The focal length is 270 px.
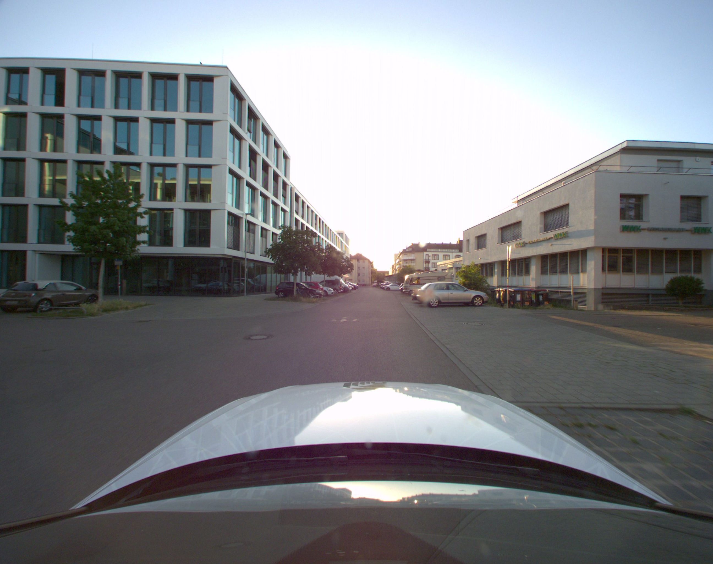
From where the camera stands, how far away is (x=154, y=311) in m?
13.3

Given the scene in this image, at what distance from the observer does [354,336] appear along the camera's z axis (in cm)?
731

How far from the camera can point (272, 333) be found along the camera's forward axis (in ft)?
25.9

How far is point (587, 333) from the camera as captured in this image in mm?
7799

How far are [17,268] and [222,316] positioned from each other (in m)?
21.4

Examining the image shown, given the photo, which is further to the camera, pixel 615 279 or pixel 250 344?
pixel 615 279

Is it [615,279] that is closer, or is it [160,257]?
[615,279]

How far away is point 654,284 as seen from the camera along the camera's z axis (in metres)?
18.1

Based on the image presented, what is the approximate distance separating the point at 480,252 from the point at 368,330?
2808cm

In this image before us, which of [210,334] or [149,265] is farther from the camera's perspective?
[149,265]

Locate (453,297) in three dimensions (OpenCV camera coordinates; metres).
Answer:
(5.24, 0.96, 15.22)

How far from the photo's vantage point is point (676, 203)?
17.2 metres

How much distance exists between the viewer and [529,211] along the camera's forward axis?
2334 cm

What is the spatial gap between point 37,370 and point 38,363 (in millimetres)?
722

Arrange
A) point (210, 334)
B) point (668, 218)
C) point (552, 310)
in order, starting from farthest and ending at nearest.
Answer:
1. point (668, 218)
2. point (552, 310)
3. point (210, 334)

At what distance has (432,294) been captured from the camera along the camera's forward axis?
15.2m

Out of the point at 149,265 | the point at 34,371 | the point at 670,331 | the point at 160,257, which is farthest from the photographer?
the point at 149,265

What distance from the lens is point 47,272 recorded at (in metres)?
20.8

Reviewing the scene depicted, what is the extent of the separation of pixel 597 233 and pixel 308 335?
64.1ft

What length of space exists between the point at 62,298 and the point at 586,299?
103 ft

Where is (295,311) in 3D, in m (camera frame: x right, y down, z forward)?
(-3.48, 1.62, 13.93)

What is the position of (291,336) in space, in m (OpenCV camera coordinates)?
(-1.95, 1.54, 7.47)

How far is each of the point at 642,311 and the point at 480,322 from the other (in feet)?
35.6
